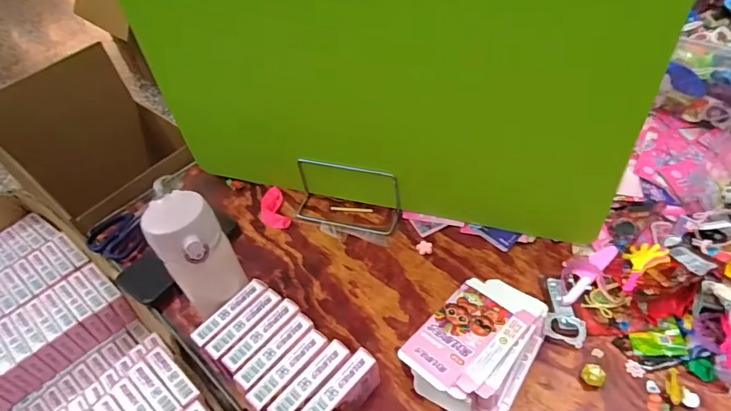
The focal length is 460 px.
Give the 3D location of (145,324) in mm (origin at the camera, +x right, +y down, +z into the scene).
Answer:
(-356, 193, 741)

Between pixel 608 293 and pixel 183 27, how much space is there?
658mm

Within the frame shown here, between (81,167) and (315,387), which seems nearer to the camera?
(315,387)

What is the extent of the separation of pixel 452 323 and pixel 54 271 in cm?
64.7

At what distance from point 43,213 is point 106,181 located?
408 mm

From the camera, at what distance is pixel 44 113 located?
3.264ft

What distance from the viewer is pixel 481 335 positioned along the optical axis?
49.1cm

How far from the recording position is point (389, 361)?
521 millimetres

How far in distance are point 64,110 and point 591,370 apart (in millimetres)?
1140

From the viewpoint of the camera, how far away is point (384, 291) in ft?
1.93

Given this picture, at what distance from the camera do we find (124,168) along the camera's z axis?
1.23 m

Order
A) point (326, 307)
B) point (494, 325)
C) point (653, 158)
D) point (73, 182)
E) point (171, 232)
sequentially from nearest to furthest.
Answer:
point (171, 232)
point (494, 325)
point (326, 307)
point (653, 158)
point (73, 182)

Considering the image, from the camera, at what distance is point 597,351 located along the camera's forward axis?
0.50m

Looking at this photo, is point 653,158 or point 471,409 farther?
point 653,158

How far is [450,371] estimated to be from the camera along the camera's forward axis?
18.35 inches

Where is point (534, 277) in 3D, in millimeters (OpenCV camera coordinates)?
(213, 90, 578)

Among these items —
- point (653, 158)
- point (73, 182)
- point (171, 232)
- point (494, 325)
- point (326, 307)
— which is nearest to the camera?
point (171, 232)

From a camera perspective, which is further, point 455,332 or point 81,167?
point 81,167

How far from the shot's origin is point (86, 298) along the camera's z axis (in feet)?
2.30

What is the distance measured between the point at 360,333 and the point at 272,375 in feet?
0.42

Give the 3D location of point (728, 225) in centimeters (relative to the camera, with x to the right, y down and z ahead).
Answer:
(44.2, 2.4, 55.9)

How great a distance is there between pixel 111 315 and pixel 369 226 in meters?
0.43

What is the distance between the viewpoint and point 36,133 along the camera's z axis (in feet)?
3.23
